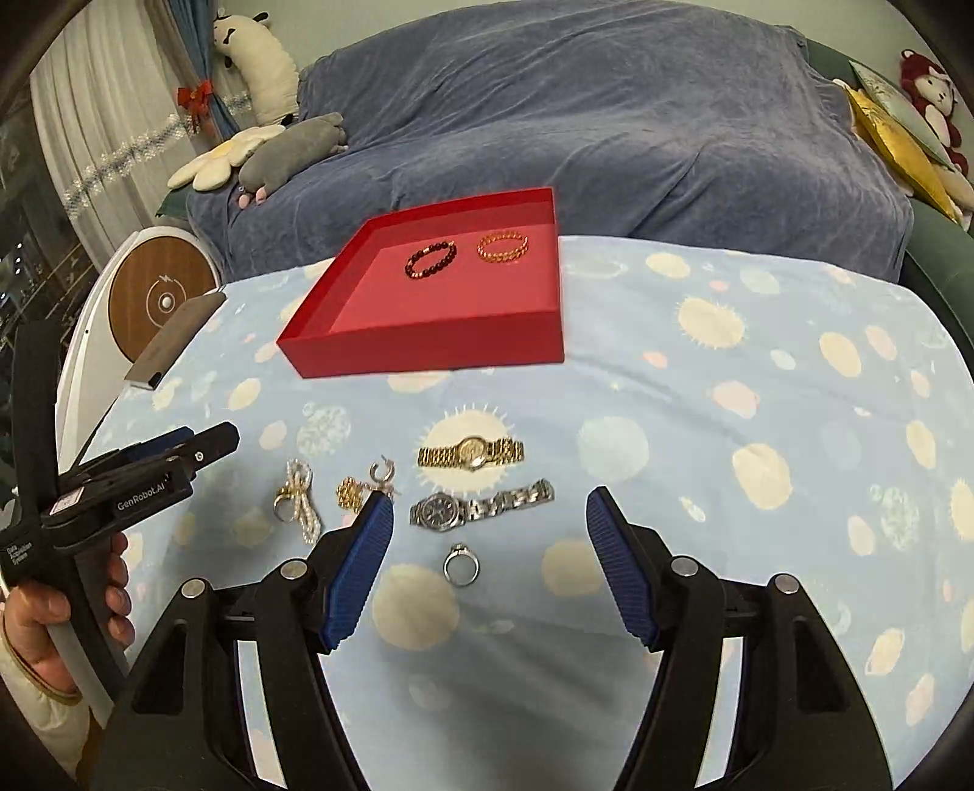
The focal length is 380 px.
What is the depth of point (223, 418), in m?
0.312
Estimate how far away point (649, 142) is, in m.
0.625
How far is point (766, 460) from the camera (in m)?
0.188
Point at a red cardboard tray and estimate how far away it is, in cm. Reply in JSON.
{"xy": [420, 330], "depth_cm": 25.9}
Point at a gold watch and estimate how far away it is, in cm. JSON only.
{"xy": [475, 451], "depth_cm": 23.6}
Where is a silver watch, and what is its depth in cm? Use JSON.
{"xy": [441, 512], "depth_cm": 21.1}
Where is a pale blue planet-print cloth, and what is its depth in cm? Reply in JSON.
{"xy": [515, 679], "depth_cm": 14.5}
